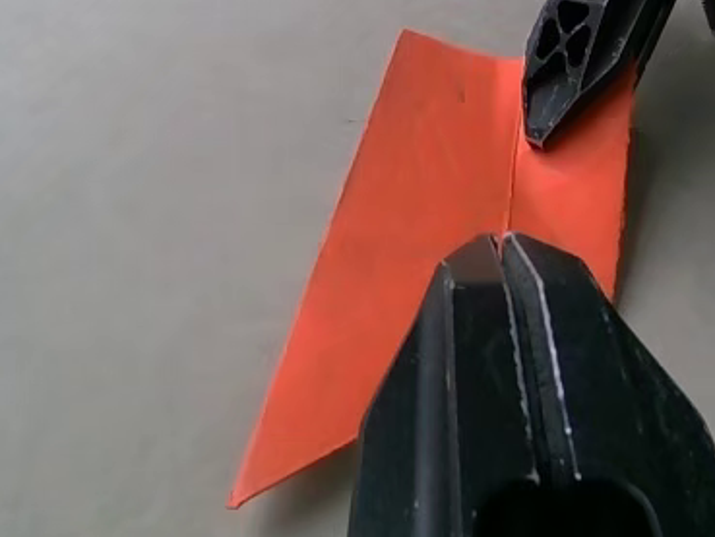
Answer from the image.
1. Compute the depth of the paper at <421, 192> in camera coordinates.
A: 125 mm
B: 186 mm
B
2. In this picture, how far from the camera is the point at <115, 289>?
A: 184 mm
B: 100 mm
A
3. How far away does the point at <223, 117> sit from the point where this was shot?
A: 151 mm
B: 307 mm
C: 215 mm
C
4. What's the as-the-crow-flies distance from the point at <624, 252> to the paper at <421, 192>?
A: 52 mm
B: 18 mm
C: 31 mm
A
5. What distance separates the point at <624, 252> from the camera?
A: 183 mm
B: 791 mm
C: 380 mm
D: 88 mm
A
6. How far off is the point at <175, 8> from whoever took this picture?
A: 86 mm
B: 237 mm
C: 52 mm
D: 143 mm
B
